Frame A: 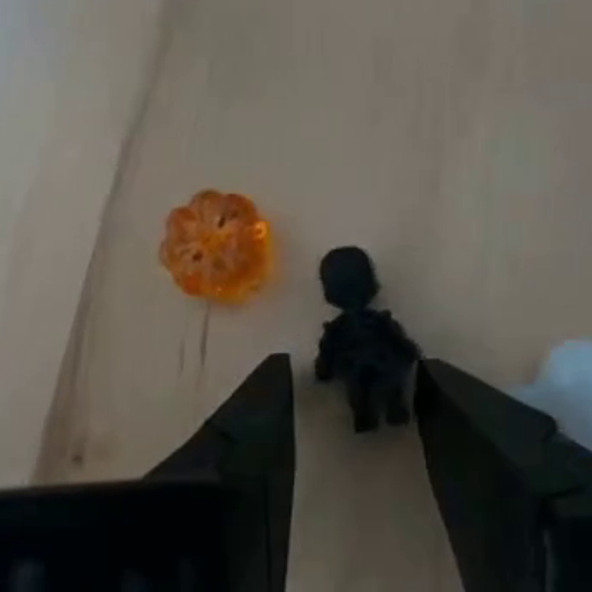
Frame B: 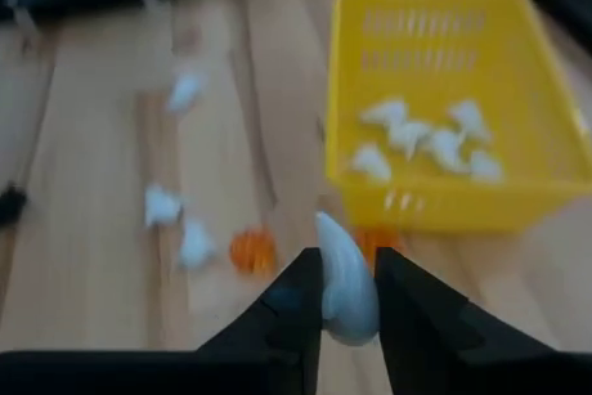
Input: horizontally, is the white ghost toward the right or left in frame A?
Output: right
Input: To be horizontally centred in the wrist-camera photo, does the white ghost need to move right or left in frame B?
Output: right
